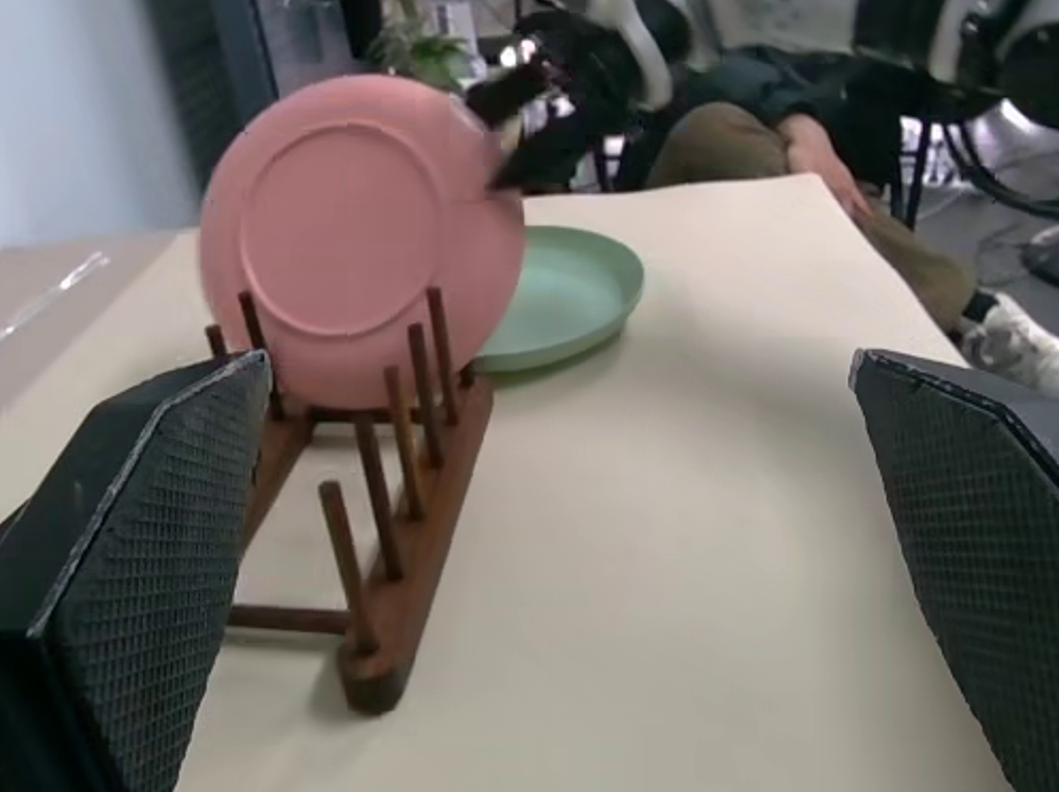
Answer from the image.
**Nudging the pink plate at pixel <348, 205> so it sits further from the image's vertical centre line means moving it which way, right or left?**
Left.

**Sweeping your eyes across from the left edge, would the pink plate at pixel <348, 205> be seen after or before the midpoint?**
Before.

